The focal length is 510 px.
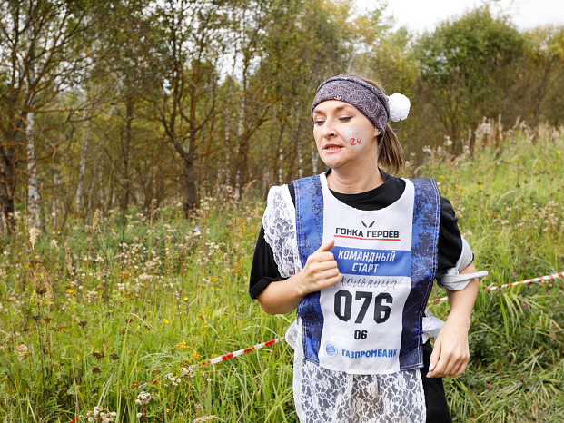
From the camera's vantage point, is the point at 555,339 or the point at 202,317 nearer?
the point at 202,317

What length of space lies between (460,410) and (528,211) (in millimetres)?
2782

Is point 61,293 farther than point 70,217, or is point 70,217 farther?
point 70,217

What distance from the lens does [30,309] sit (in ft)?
11.1

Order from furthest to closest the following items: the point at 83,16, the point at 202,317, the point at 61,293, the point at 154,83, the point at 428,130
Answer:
1. the point at 428,130
2. the point at 154,83
3. the point at 83,16
4. the point at 61,293
5. the point at 202,317

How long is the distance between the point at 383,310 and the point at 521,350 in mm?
2835

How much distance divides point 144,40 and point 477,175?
18.8 feet

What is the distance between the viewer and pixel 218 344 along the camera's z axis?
307 centimetres

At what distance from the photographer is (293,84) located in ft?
33.9

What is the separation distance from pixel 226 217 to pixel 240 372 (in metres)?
3.61

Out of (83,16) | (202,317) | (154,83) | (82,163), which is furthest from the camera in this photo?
(82,163)

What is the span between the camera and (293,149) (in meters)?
10.1

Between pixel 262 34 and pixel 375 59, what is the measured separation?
309 inches

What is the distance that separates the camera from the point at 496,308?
4.09 m

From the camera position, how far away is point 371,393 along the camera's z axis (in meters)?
1.58

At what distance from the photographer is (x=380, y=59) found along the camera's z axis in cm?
1657

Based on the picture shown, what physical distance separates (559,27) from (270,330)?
76.4 ft

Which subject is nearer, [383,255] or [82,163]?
[383,255]

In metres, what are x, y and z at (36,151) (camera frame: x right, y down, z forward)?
(-3.65, -0.90, 7.55)

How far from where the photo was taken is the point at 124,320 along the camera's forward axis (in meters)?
3.07

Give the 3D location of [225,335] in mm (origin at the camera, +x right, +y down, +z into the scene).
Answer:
(-350, 770, 3173)

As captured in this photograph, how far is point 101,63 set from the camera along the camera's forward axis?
754 cm

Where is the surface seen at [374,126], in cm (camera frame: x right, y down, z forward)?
(30, -27, 165)
